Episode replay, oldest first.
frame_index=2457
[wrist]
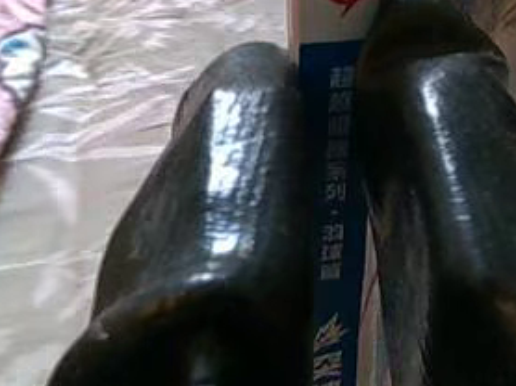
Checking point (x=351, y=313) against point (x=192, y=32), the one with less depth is point (x=351, y=313).
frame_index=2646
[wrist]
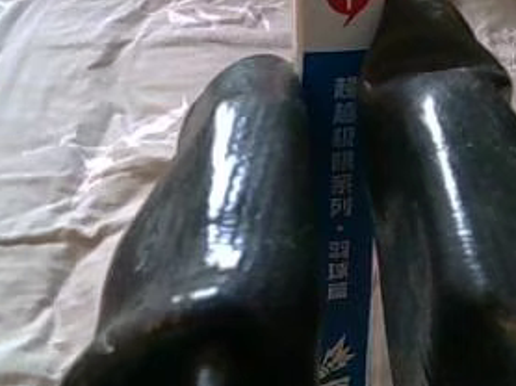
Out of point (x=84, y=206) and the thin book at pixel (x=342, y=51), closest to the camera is the thin book at pixel (x=342, y=51).
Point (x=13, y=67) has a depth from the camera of 80.1 centimeters.
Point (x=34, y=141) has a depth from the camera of 71.1 centimeters.
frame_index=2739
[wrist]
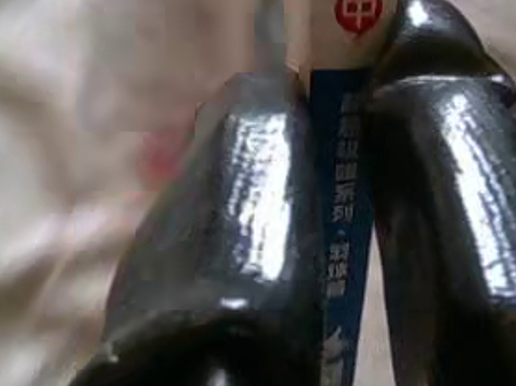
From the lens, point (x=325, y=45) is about 8.6 centimeters away.
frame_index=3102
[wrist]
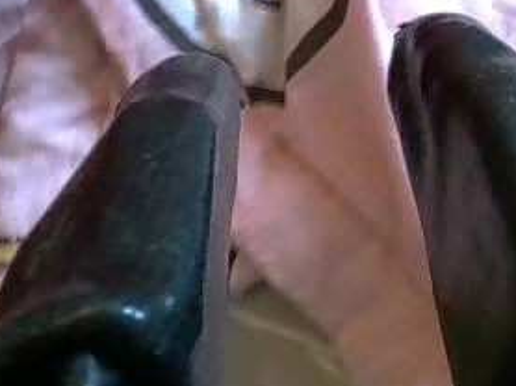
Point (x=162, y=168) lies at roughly 7.1 centimeters from the camera.
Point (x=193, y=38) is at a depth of 37.1 centimeters.
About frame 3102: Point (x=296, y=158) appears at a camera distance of 34.9 centimeters.
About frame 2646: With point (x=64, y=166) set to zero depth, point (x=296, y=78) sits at -59.9 centimeters.
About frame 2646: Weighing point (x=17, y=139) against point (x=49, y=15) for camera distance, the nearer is point (x=17, y=139).
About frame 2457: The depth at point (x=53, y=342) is 57.9 centimeters.
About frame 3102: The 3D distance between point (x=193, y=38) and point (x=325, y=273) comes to 13.4 centimeters.
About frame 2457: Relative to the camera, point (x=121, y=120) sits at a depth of 76.8 centimeters.
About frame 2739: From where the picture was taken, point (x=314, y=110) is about 8.9 centimeters away.
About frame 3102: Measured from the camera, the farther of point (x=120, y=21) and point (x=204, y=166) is point (x=120, y=21).
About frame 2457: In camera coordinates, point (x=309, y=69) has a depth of 8.1 centimeters.
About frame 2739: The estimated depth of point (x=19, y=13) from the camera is 39.9 centimeters.
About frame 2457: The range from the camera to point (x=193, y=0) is 90.7 centimeters.
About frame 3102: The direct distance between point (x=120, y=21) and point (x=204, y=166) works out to 31.1 centimeters.
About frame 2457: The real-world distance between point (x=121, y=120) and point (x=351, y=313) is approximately 68.6 centimeters.
